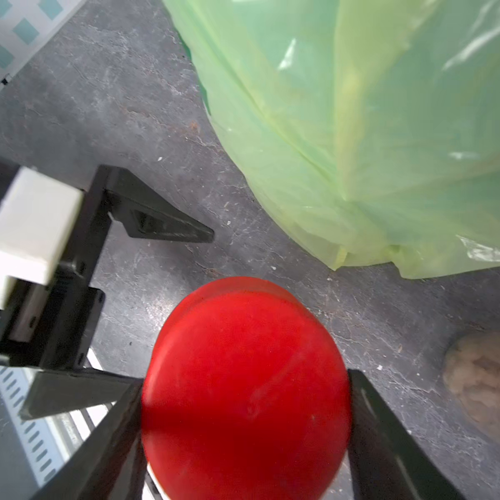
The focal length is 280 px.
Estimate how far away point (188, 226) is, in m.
0.210
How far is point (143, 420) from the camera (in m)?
0.079
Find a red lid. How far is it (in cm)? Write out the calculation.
Position in the image: (245, 403)
Endpoints: (144, 389), (348, 387)
Apparent size = √((348 - 144)² + (389 - 387)²) = 204 px
Real size ≈ 6.0 cm
Distance = focal length × real size / apparent size = 280 × 6.0 / 204 = 8.2 cm
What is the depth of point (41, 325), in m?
0.158
